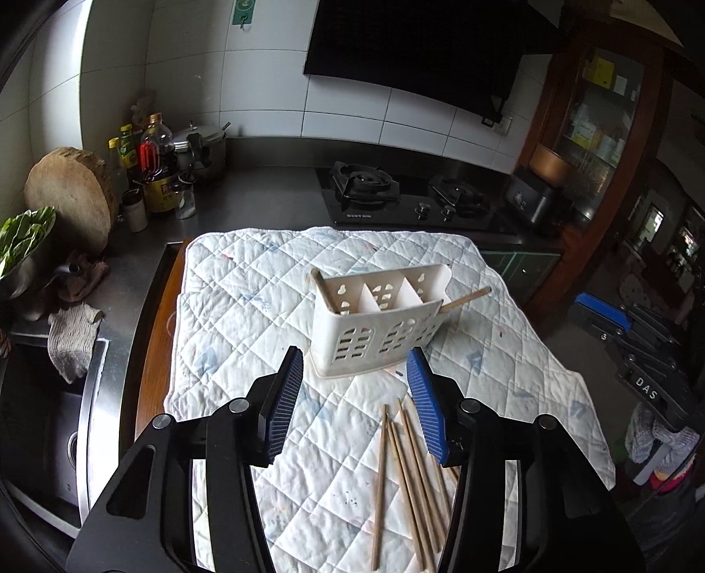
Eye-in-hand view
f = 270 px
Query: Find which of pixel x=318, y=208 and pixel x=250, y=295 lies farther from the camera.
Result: Pixel x=318, y=208
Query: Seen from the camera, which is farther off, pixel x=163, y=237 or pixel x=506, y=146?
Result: Pixel x=506, y=146
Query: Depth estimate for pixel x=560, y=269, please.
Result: 106.8 centimeters
